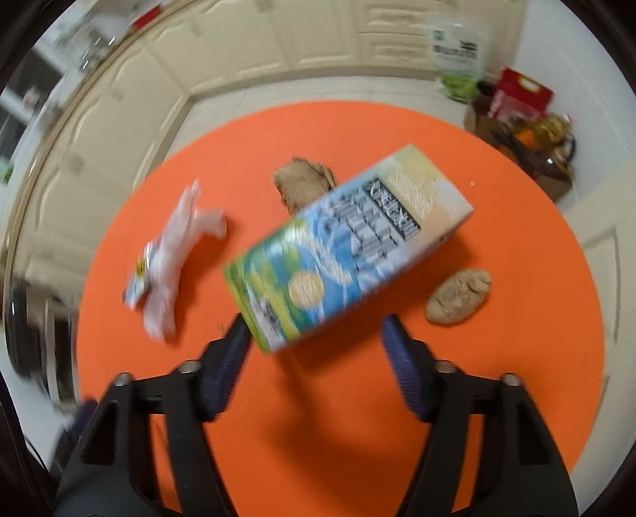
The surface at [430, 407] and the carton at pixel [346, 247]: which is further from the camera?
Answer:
Looks like the carton at pixel [346, 247].
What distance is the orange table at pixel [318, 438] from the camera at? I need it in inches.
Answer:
It's about 4.4 in away.
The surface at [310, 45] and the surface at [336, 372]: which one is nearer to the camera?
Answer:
The surface at [336, 372], I think.
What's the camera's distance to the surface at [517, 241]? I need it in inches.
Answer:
That's 4.3 in.
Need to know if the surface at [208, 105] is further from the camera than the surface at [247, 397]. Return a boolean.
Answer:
true
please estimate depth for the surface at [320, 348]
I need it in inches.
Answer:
About 4.9 in.
